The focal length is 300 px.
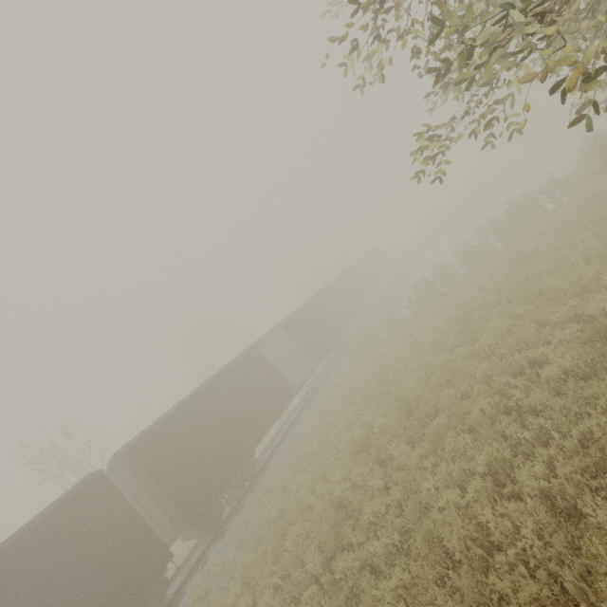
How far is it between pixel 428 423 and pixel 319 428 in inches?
264

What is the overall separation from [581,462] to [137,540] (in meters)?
11.7

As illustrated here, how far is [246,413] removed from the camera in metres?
14.4

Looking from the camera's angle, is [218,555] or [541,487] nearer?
[541,487]

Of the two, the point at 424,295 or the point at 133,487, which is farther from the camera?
the point at 424,295

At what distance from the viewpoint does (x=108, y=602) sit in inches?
329

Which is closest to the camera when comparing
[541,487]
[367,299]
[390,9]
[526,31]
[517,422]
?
[526,31]

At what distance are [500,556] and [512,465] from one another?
5.09ft

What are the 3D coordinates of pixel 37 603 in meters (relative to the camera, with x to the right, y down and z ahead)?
(-6.71, 7.57, 7.66)

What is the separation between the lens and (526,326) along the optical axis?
7.55 metres

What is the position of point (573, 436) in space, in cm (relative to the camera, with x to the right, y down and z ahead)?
(415, 205, 467)

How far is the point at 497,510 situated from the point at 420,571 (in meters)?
1.51

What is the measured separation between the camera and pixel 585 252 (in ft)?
28.7

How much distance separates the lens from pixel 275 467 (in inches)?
537

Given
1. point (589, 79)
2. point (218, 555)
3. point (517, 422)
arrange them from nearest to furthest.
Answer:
point (589, 79) → point (517, 422) → point (218, 555)

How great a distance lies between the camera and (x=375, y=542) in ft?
17.9

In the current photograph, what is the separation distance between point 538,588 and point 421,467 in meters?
3.01

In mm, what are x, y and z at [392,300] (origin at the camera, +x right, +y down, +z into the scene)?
(7072, -265, 24203)

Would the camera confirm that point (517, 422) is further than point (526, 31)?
Yes

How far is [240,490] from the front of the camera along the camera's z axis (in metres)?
12.8

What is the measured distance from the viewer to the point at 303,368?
909 inches
